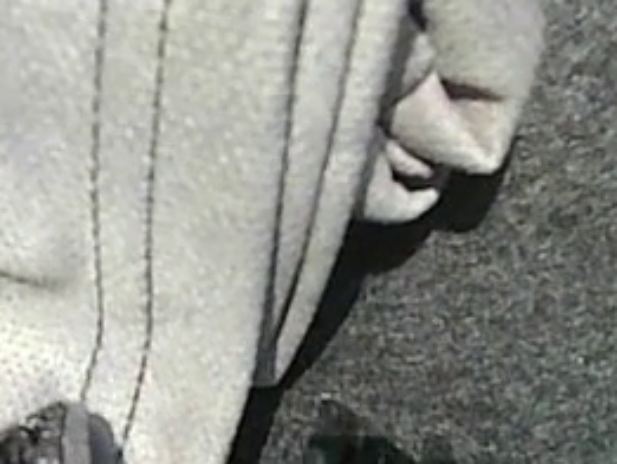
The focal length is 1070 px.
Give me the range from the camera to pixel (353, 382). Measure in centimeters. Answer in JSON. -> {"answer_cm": 15.3}
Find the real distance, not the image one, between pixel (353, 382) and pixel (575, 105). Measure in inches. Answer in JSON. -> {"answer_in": 1.8}
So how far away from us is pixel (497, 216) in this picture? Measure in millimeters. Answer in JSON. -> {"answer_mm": 149}
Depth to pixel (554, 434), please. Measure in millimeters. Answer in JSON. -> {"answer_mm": 158}
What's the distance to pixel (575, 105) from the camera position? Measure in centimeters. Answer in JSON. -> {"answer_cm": 14.7}
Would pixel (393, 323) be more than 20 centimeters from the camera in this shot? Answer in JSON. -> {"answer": false}
